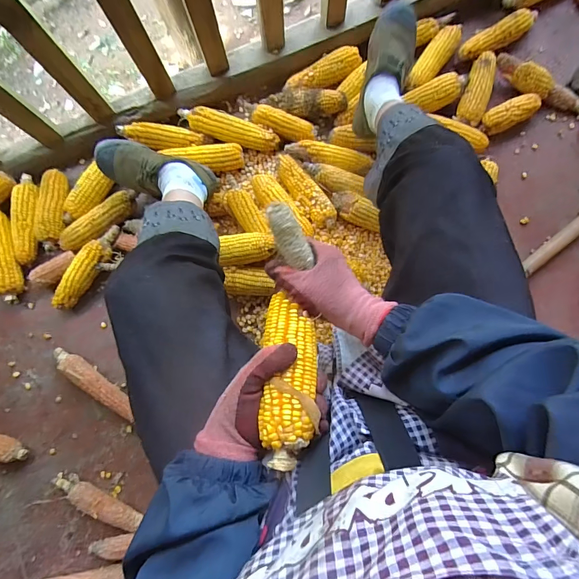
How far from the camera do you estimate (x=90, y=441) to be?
2.391ft

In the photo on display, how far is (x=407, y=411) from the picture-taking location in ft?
1.142

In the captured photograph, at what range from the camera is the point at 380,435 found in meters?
0.326

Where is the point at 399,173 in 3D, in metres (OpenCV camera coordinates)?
(0.144, -0.152, 0.473)

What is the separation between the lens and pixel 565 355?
23.9 centimetres

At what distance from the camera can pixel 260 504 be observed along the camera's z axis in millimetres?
305

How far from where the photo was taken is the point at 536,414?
0.755ft

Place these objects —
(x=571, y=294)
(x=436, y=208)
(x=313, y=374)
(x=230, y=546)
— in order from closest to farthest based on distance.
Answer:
(x=230, y=546), (x=313, y=374), (x=436, y=208), (x=571, y=294)

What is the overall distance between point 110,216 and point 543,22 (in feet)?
3.639

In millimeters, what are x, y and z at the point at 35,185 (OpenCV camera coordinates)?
(-564, -232, 804)

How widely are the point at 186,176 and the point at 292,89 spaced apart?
34.6 centimetres

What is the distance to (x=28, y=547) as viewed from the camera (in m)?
0.695

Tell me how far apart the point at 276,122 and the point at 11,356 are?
0.750 meters

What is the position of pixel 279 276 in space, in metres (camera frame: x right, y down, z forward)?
(-0.011, -0.013, 0.373)

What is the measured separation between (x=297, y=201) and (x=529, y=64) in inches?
23.15

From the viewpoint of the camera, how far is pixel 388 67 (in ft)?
2.162

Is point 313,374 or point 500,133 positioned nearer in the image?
point 313,374

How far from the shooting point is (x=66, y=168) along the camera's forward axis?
841mm

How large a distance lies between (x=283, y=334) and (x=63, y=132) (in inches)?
30.03

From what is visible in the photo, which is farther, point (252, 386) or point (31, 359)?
point (31, 359)

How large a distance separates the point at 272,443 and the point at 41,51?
727mm

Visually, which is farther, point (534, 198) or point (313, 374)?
point (534, 198)

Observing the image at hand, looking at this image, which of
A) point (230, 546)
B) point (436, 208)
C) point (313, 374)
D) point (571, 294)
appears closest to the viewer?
point (230, 546)
